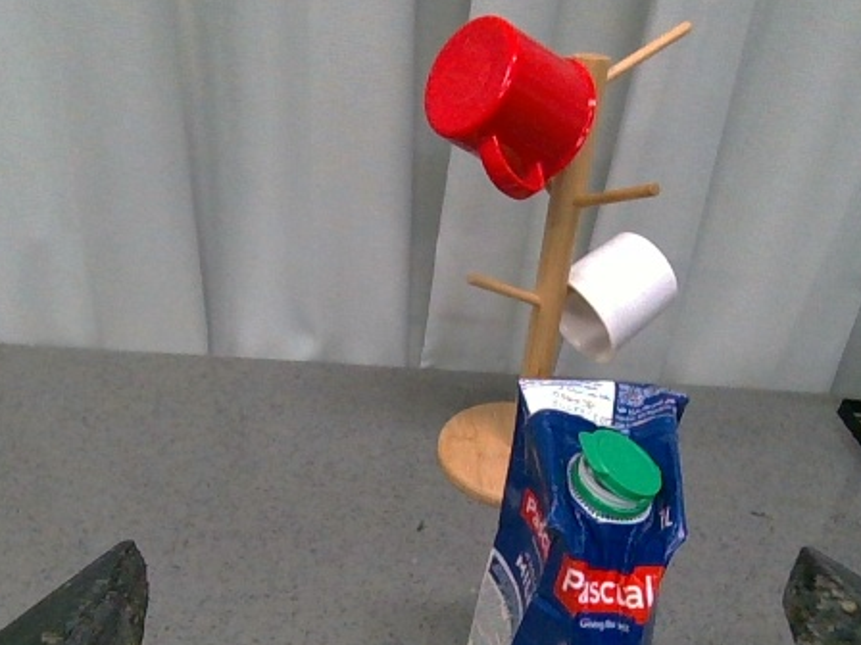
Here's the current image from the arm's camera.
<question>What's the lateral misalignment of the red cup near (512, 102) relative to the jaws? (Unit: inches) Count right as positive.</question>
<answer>2</answer>
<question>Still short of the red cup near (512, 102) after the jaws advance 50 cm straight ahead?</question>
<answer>no</answer>
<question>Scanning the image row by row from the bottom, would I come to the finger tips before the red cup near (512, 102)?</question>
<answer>yes</answer>
